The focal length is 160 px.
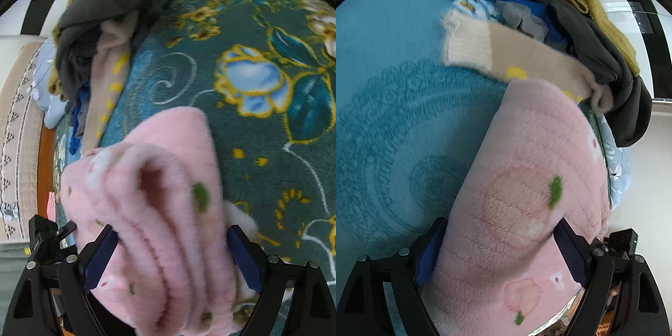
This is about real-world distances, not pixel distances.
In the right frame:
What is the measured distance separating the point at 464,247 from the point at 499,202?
0.03 m

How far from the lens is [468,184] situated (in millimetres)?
92

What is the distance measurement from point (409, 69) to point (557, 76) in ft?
0.76

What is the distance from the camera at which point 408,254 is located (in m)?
0.06

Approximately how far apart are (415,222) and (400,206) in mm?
15

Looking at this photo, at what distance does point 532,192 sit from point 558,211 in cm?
2.5

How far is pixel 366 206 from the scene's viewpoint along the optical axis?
0.221ft

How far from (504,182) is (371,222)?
0.287ft

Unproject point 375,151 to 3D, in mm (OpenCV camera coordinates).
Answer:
(-77, -12, 73)

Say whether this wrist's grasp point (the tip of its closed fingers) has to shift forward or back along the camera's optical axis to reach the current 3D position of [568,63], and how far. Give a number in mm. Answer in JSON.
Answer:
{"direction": "forward", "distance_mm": 106}

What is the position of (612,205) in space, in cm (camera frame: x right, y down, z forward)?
(76.2, 24.4, 89.9)

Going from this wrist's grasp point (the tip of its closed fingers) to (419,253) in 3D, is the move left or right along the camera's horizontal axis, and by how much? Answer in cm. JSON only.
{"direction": "left", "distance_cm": 3.8}

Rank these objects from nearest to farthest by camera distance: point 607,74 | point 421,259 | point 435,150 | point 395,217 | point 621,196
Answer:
point 421,259, point 395,217, point 435,150, point 607,74, point 621,196

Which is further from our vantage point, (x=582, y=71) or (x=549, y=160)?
(x=582, y=71)

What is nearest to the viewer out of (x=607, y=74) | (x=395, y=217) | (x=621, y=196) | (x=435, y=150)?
(x=395, y=217)

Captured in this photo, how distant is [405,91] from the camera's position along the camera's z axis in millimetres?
84

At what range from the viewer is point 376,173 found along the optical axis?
0.07 meters

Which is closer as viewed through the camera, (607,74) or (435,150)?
(435,150)

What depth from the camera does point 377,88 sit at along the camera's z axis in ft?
0.23

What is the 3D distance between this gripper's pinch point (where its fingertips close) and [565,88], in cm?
25.3

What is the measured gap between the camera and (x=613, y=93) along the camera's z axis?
299 millimetres

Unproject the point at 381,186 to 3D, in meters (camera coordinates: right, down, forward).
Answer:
(-0.075, 0.010, 0.076)

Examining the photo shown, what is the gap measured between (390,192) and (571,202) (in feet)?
0.40

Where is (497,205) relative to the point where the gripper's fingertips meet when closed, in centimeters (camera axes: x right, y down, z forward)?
(0.0, -2.3, -4.7)

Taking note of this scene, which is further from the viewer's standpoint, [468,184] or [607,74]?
[607,74]

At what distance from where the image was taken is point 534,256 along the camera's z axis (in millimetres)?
89

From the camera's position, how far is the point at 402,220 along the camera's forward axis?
0.08 m
